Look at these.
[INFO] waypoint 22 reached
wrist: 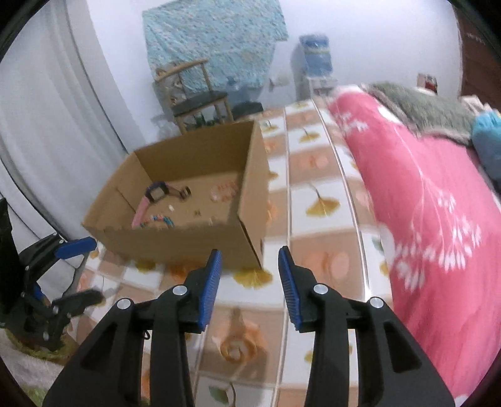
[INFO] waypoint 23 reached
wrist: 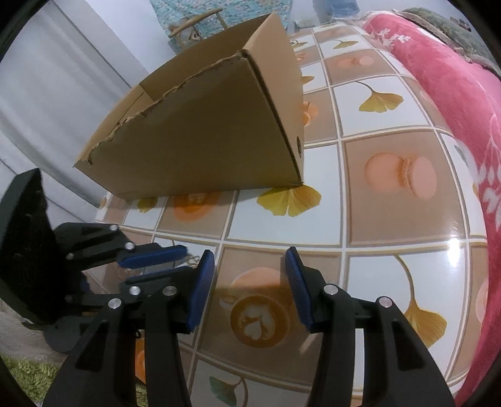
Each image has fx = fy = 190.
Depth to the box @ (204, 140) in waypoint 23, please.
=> I'd estimate 12.1 centimeters.
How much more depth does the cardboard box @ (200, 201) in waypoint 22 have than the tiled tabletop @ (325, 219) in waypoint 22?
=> Approximately 10.9 centimeters.
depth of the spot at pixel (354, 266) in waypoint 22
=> 19.9 centimeters.
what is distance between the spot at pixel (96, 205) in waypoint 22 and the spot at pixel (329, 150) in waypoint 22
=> Estimated: 45.8 centimeters.
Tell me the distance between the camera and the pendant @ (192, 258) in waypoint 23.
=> 16.6 centimeters, roughly.
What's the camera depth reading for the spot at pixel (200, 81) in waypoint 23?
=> The camera is 7.9 centimeters from the spot at pixel (200, 81) in waypoint 23.
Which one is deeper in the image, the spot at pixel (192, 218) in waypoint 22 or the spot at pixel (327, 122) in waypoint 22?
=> That would be the spot at pixel (327, 122) in waypoint 22.
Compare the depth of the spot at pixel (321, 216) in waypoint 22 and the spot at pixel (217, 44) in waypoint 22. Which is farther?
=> It's the spot at pixel (217, 44) in waypoint 22.
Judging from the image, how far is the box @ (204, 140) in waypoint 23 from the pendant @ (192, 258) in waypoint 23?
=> Around 10.4 centimeters, point to point.
